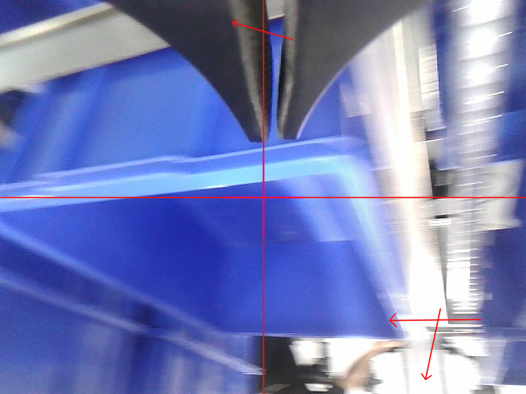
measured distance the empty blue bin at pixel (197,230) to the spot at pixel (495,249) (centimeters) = 48.7
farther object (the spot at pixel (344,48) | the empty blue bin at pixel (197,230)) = empty blue bin at pixel (197,230)
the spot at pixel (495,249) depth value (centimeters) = 64.2
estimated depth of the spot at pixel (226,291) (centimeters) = 74.8
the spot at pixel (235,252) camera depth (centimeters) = 78.0
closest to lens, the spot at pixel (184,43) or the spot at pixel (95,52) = spot at pixel (184,43)
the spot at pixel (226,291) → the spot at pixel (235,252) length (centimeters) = 7.7
